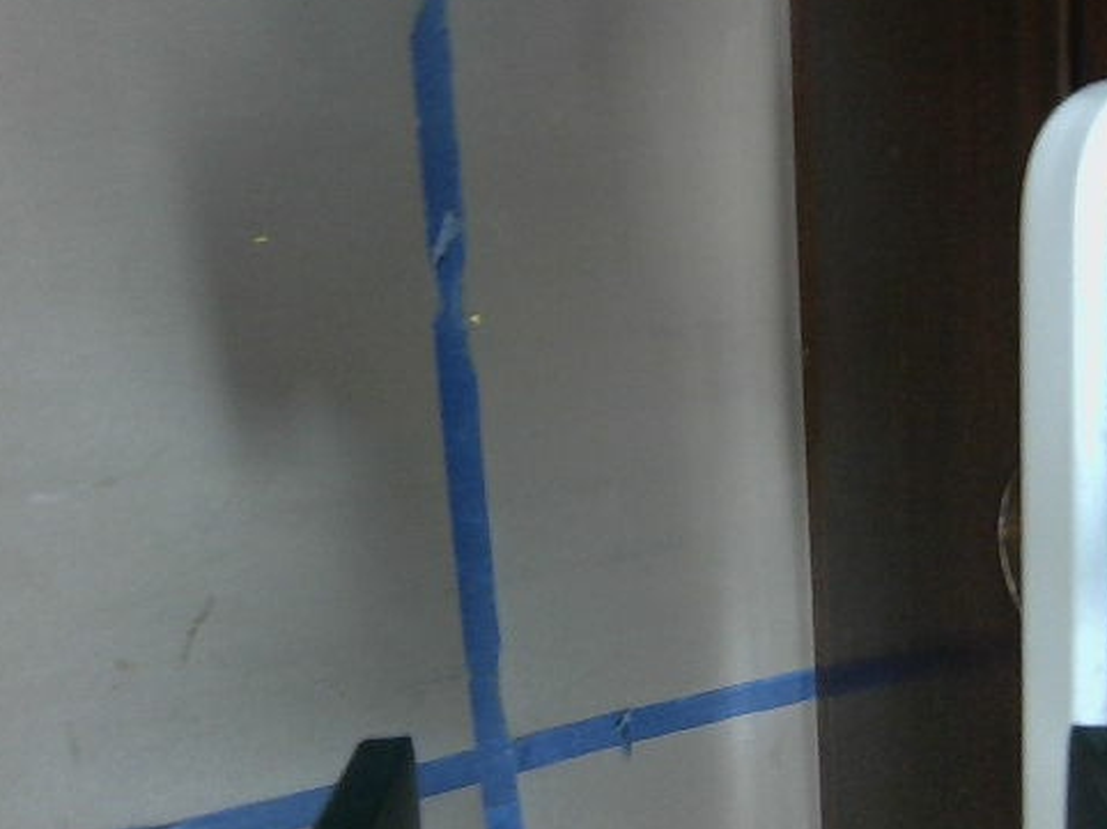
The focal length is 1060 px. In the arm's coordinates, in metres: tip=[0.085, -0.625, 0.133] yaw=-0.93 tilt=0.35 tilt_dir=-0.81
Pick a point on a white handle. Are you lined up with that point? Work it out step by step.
White handle: at (1092, 134)
Spot straight below the gripper: (529, 550)
Gap right in the picture ≈ 0.055 m
Gap up in the picture ≈ 0.092 m
Picture right, in the arm's axes = (cos(yaw), sin(yaw)) = (cos(-0.93), sin(-0.93)) = (0.598, -0.802)
Picture up, in the arm's axes = (-sin(yaw), cos(yaw)) = (0.802, 0.598)
Move = gap right · picture right + gap up · picture up = 0.055 · (0.598, -0.802) + 0.092 · (0.802, 0.598) = (0.107, 0.011) m
Goal = tip + move = (0.085, -0.625) + (0.107, 0.011) = (0.192, -0.614) m
Length of the move = √(0.107² + 0.011²) = 0.108 m
Lined up (within 0.02 m)? 0.108 ≥ 0.02, so no
